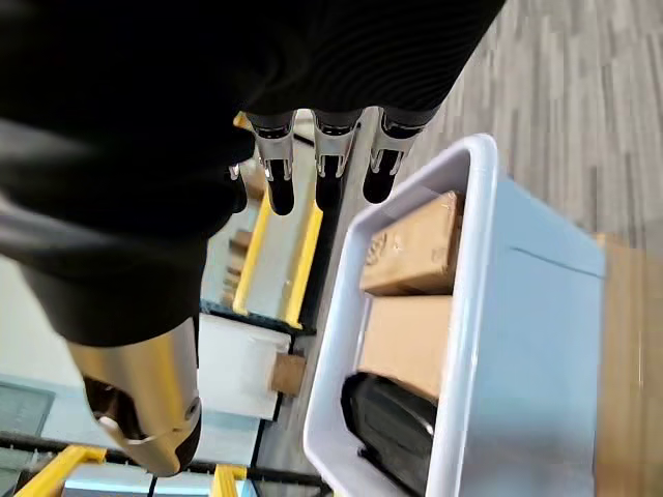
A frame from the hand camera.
The 3D distance between the spot at pixel (518, 66) and the spot at pixel (609, 405) comes to 0.87 meters.
When the spot at pixel (517, 71) and the spot at pixel (600, 178) are compared by distance to the camera, the closer is the spot at pixel (600, 178).
Between the spot at pixel (518, 66) and the spot at pixel (609, 405), the nearer to the camera turns out to be the spot at pixel (609, 405).
